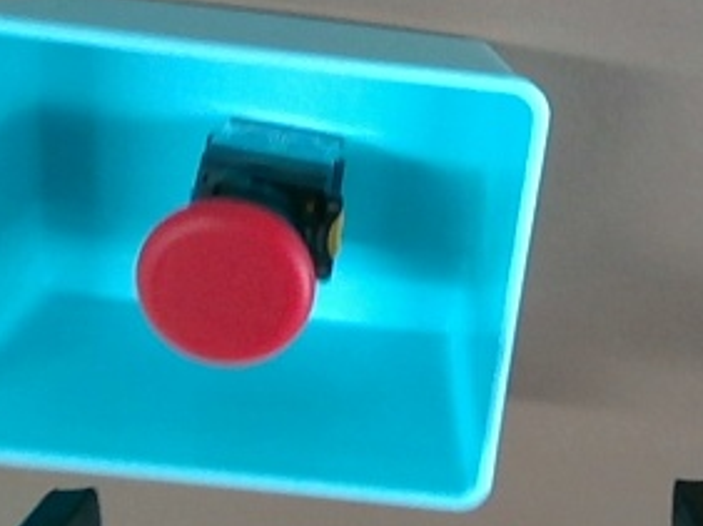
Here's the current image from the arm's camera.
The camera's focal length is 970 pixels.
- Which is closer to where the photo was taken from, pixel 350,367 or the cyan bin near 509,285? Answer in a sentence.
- The nearer to the camera, of pixel 350,367 and the cyan bin near 509,285, is the cyan bin near 509,285.
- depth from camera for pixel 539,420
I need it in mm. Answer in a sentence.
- From the viewpoint of this photo, pixel 539,420 is 313 mm away.
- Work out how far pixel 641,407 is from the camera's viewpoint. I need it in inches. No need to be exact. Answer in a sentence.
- The z-distance from the camera to pixel 641,407 is 12 in.
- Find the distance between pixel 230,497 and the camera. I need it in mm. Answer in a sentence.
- The camera sees pixel 230,497 at a depth of 336 mm.
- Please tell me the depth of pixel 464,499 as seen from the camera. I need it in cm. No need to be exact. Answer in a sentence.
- From the viewpoint of this photo, pixel 464,499 is 24 cm away.
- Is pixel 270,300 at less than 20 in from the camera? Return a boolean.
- true
